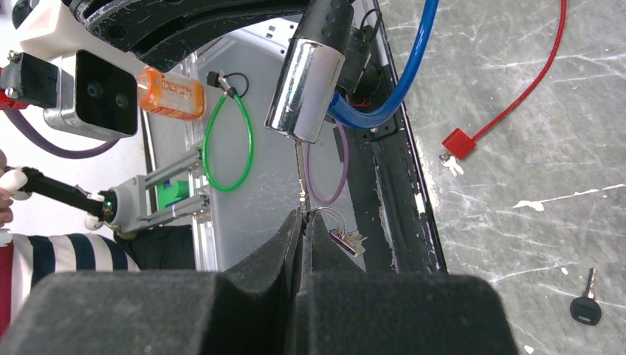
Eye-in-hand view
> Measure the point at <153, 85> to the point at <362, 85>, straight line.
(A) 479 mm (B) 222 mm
(A) 479 mm
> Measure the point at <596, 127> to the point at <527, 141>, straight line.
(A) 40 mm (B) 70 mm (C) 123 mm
(B) 70 mm
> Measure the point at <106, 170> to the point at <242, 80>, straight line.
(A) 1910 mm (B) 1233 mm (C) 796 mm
(A) 1910 mm
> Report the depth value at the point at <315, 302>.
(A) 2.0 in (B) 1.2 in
(B) 1.2 in
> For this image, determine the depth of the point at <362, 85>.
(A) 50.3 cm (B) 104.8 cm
(A) 50.3 cm
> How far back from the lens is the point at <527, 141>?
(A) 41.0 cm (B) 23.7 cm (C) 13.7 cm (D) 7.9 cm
(A) 41.0 cm
